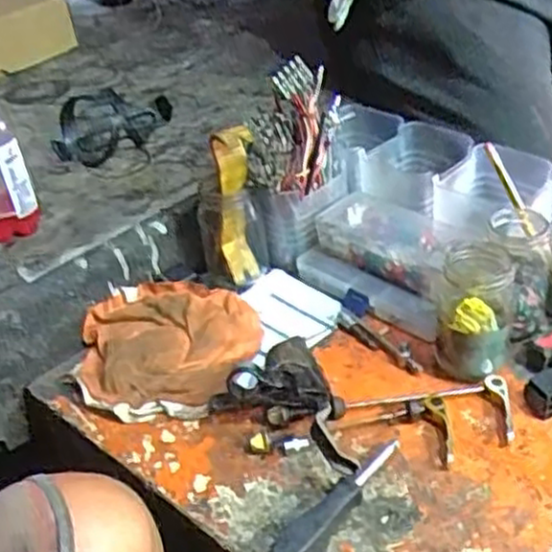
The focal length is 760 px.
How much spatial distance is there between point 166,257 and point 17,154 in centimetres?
16.3

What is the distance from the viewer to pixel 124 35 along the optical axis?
120.7 centimetres

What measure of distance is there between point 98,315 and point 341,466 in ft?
0.97

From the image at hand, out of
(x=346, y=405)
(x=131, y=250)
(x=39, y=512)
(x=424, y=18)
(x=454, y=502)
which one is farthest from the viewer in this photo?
(x=424, y=18)

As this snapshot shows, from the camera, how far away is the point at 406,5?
0.85 meters

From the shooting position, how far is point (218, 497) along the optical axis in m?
0.56

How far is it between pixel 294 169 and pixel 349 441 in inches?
10.64

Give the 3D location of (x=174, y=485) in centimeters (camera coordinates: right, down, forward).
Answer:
(-7.7, 16.0, 58.0)

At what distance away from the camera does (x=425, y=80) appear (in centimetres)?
83.9

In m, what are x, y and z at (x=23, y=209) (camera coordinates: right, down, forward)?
(-0.233, -0.061, 0.726)

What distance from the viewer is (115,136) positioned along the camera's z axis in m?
0.89

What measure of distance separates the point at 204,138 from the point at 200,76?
23.5 cm

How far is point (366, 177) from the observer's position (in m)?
0.78

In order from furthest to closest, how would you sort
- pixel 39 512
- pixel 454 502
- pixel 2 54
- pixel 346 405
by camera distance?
pixel 2 54 > pixel 346 405 > pixel 454 502 > pixel 39 512

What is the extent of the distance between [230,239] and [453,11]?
0.35 metres

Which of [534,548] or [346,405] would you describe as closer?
[534,548]

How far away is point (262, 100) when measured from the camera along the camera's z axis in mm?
948

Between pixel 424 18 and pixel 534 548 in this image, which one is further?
pixel 424 18

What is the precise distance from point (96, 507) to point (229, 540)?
10.4 cm

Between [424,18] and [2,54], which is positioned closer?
[424,18]

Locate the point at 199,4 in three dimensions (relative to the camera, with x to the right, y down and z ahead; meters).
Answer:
(-0.125, -0.449, 1.306)

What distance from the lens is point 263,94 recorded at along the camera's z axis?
943 millimetres

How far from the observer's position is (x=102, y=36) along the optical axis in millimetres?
1247
